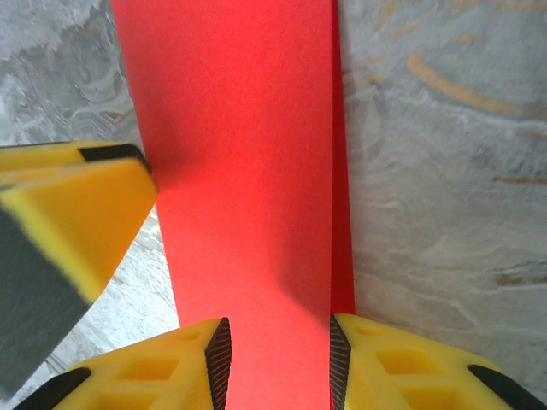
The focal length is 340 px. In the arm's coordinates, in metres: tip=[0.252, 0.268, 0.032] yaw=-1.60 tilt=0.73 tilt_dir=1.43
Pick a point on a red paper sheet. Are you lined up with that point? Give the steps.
Red paper sheet: pixel (231, 76)
Spot straight below the gripper: (313, 302)
Offset right in the image ≈ -0.030 m
Offset up in the image ≈ 0.067 m
Image right, in the arm's axes = (cos(yaw), sin(yaw)) = (cos(-1.60), sin(-1.60)) = (-0.029, -1.000)
Image up, in the arm's axes = (-sin(yaw), cos(yaw)) = (1.000, -0.029)
Move = offset right × image right + offset up × image up = -0.030 × (-0.029, -1.000) + 0.067 × (1.000, -0.029) = (0.068, 0.028) m
New position = tip + move = (0.252, 0.268) + (0.068, 0.028) = (0.320, 0.296) m
Length of the move = √(0.068² + 0.028²) = 0.074 m
Lined up (within 0.02 m)? 0.074 ≥ 0.02, so no
